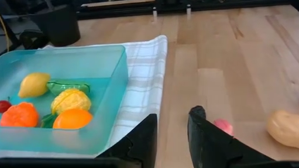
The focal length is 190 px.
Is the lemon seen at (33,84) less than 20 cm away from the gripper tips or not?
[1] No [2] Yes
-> [1] No
